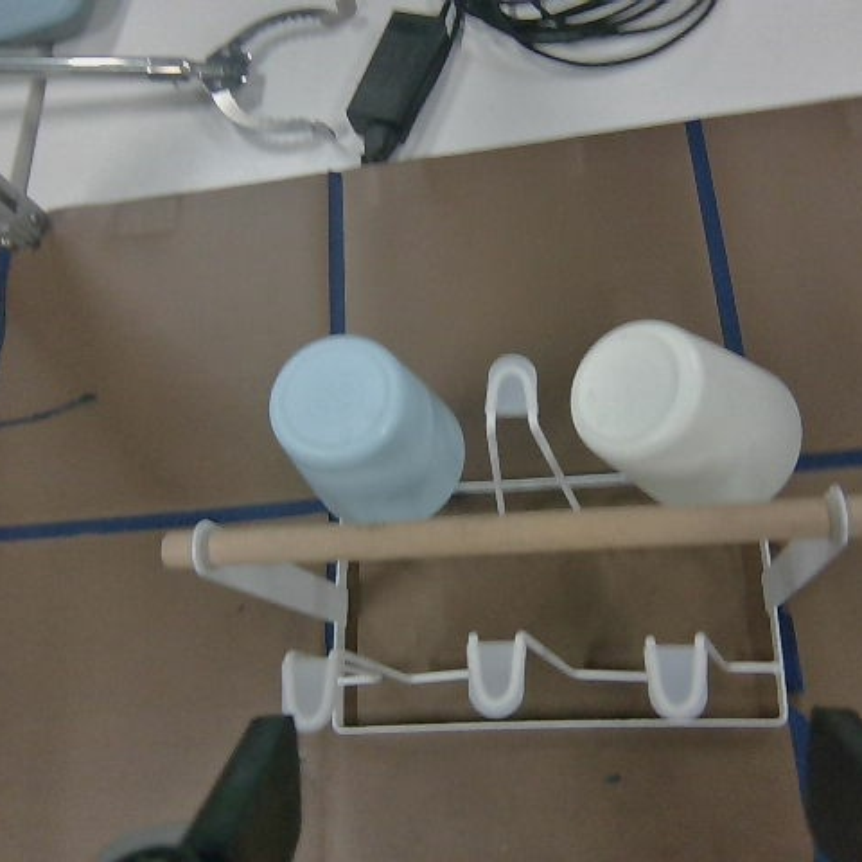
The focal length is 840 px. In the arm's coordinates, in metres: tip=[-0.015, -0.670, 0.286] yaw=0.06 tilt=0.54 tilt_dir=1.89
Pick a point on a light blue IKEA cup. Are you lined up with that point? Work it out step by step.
Light blue IKEA cup: at (365, 431)
Going straight down, the gripper lands at: (605, 766)
Error right in the image ≈ -0.076 m
Error up in the image ≈ 0.117 m
Image right, in the arm's axes = (cos(yaw), sin(yaw)) = (cos(0.06), sin(0.06)) = (0.998, 0.060)
Image up, in the arm's axes = (-sin(yaw), cos(yaw)) = (-0.060, 0.998)
Move = error right × image right + error up × image up = -0.076 × (0.998, 0.060) + 0.117 × (-0.060, 0.998) = (-0.083, 0.112) m
Goal = tip + move = (-0.015, -0.670) + (-0.083, 0.112) = (-0.098, -0.558) m
Distance to move = √((-0.083)² + 0.112²) = 0.139 m
Lined up (within 0.02 m)? 0.139 ≥ 0.02, so no
